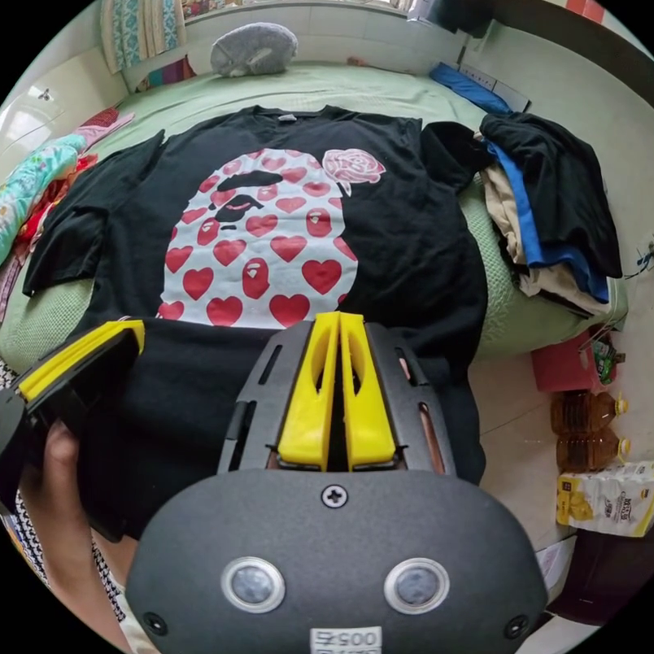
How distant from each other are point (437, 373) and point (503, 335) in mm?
141

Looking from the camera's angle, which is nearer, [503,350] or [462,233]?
[462,233]

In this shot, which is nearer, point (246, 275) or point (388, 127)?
point (246, 275)

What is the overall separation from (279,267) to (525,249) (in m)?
0.25

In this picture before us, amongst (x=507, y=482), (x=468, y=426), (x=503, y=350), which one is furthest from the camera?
(x=507, y=482)

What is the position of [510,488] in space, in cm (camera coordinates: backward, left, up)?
(-45.1, -56.3, -51.4)

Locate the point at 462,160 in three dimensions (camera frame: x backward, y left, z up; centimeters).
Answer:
(-23.5, -19.1, 23.9)

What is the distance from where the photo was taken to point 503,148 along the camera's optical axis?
0.19 m

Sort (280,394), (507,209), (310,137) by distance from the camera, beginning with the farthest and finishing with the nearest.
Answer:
(310,137)
(507,209)
(280,394)

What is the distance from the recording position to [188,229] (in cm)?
22.4

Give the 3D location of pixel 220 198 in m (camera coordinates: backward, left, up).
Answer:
(-0.243, 0.137, 0.160)

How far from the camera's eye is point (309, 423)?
67mm

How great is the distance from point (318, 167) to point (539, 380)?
0.88 metres

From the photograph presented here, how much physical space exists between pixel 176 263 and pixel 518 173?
1.364 ft

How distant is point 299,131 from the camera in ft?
0.98

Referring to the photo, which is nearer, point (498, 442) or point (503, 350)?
point (503, 350)

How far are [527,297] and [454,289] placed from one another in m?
0.13

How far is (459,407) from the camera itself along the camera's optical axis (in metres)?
0.17

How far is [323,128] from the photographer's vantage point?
0.30 metres

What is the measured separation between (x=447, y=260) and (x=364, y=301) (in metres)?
0.10

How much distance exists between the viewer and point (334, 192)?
0.24 metres

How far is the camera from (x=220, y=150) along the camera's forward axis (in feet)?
0.90

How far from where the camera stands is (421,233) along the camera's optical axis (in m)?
0.22
